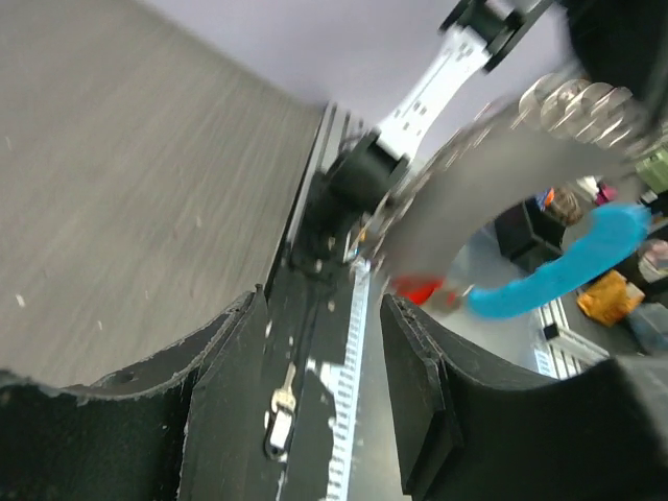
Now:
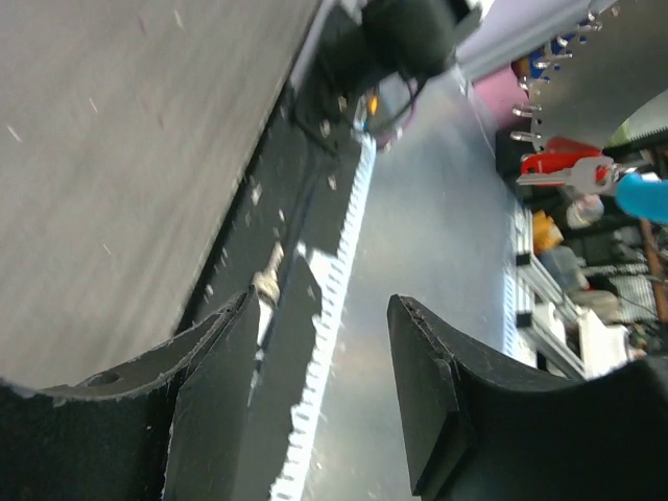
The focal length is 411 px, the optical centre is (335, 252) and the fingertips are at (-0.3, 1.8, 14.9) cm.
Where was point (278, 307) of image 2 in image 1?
[296, 416]
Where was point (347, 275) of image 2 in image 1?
[356, 379]
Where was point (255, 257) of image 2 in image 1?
[272, 378]
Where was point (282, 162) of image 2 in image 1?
[287, 299]
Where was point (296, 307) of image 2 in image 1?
[312, 413]
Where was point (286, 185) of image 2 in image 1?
[292, 316]
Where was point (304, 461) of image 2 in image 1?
out of view
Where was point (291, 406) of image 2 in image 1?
[318, 499]
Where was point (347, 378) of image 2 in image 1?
[369, 470]
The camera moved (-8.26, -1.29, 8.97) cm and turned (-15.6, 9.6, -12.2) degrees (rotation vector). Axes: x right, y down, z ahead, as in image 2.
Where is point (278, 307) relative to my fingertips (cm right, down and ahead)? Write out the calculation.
In image 1: (296, 416)
Lens distortion: small
Without the rotation = (296, 416) rotated by (15.6, -9.6, 12.2) degrees = (208, 282)
Shift in x = 208 − 278 = -70 px
Pixels from centre = 208 − 335 = -127 px
Depth = (focal length × move right − pixels from centre × move ahead) ÷ shift = (411 × (-8.26) − (-127) × 8.97) ÷ (-70) = (-3394.86 − (-1139.19)) ÷ (-70) = -2255.67 ÷ (-70) = 32.2 cm
Right of the camera = (x − centre x) × depth ÷ focal length = (278 − 335) × 32.2 ÷ 411 = -4.5 cm
Down from the camera = (y − centre y) × depth ÷ focal length = (307 − 252) × 32.2 ÷ 411 = 4.3 cm
From the fingertips = (right, down, depth) − fingertips = (-4.5, 4.3, 32.2) − (-0.3, 1.8, 14.9) = (-4.2, 2.5, 17.3) cm
Between the fingers? no
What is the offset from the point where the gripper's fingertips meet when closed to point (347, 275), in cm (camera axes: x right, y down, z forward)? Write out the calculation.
In image 1: (356, 379)
Lens distortion: small
Without the rotation = (356, 379) rotated by (15.6, -9.6, 12.2) degrees = (273, 259)
Shift in x = 273 − 347 = -74 px
Pixels from centre = 273 − 335 = -62 px
Depth = (focal length × move right − pixels from centre × move ahead) ÷ shift = (411 × (-8.26) − (-62) × 8.97) ÷ (-74) = (-3394.86 − (-556.14)) ÷ (-74) = -2838.72 ÷ (-74) = 38.4 cm
Right of the camera = (x − centre x) × depth ÷ focal length = (347 − 335) × 38.4 ÷ 411 = 1.1 cm
Down from the camera = (y − centre y) × depth ÷ focal length = (275 − 252) × 38.4 ÷ 411 = 2.1 cm
From the fingertips = (right, down, depth) − fingertips = (1.1, 2.1, 38.4) − (-0.3, 1.8, 14.9) = (1.4, 0.3, 23.5) cm
Between the fingers? no
